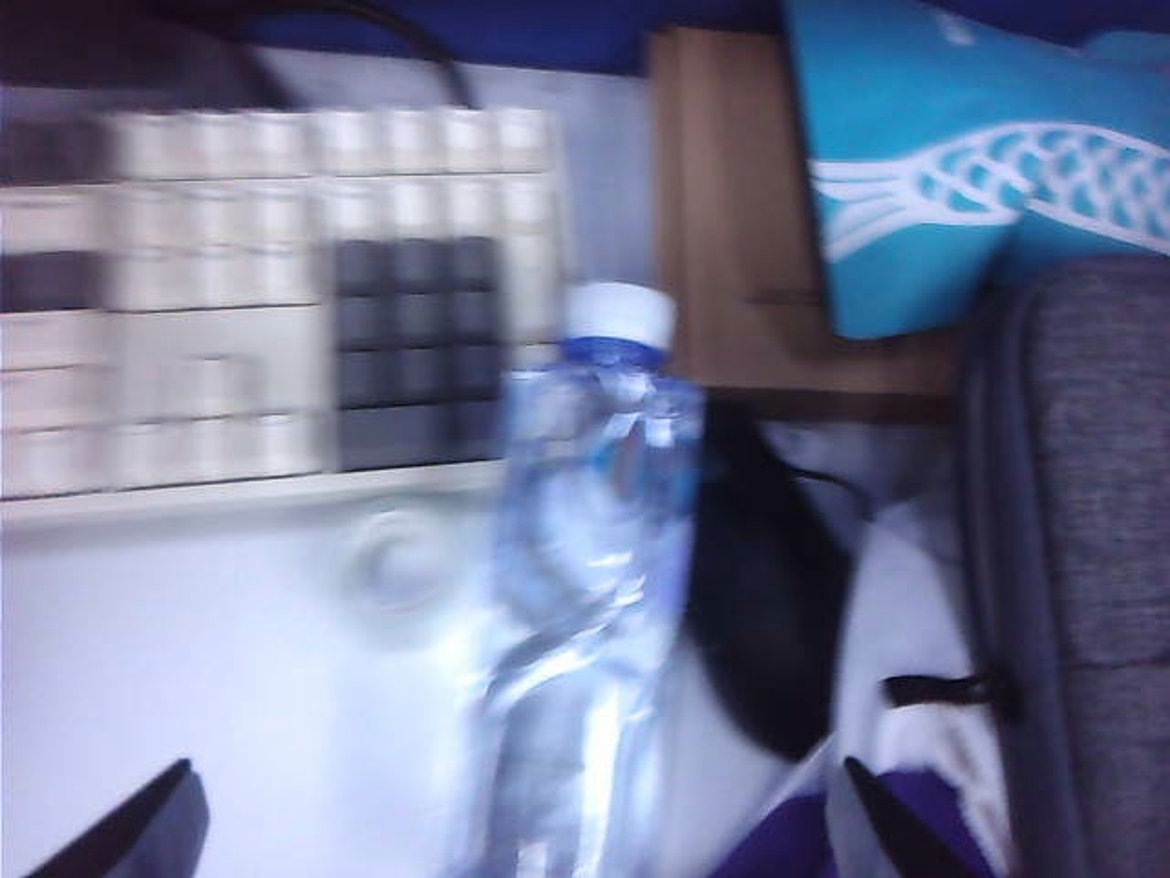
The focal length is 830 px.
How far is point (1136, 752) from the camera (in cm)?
19.6
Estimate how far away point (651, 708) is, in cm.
21.9
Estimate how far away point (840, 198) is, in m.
0.292
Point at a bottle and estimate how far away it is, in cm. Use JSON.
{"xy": [604, 428], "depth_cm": 22.9}
